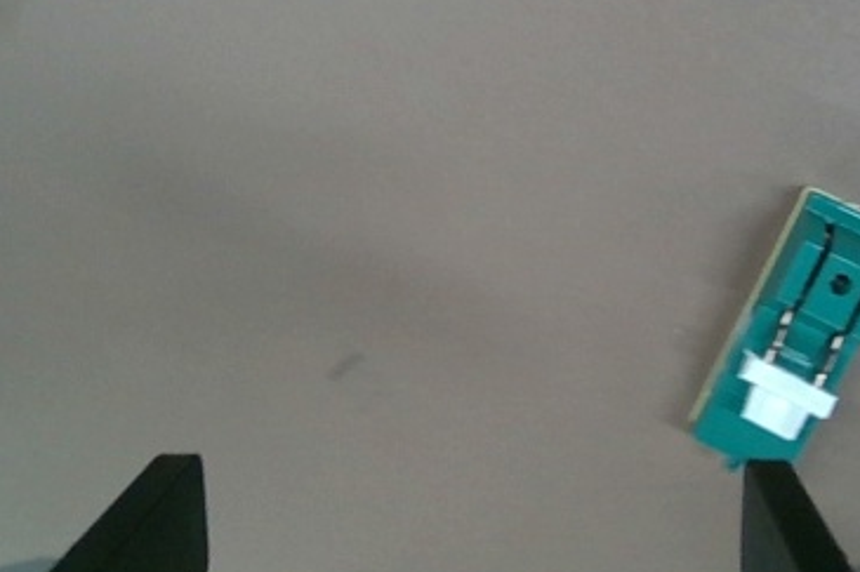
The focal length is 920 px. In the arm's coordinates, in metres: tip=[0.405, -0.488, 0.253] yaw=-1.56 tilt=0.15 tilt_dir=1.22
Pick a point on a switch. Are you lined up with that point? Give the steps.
Switch: pixel (806, 323)
Where the gripper would land: (591, 279)
Gap right in the picture ≈ 0.091 m
Gap up in the picture ≈ -0.012 m
Picture right, in the arm's axes = (cos(yaw), sin(yaw)) = (cos(-1.56), sin(-1.56)) = (0.011, -1.000)
Picture up, in the arm's axes = (-sin(yaw), cos(yaw)) = (1.000, 0.011)
Move = gap right * picture right + gap up * picture up = 0.091 * (0.011, -1.000) + (-0.012) * (1.000, 0.011) = (-0.011, -0.091) m
New position = tip + move = (0.405, -0.488) + (-0.011, -0.091) = (0.394, -0.579) m
Distance to move = sqrt((-0.011)^2 + (-0.091)^2) = 0.092 m
Lined up (within 0.02 m)? 0.092 >= 0.02, so no
